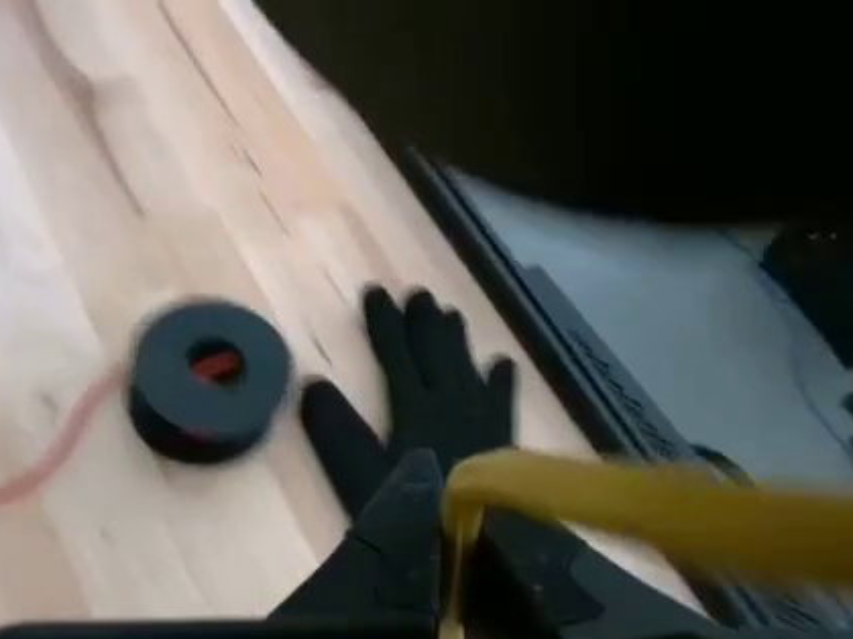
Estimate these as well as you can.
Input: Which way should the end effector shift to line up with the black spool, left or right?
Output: Left.
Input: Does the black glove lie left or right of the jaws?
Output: Right.
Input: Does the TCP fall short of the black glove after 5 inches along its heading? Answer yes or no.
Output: Yes.
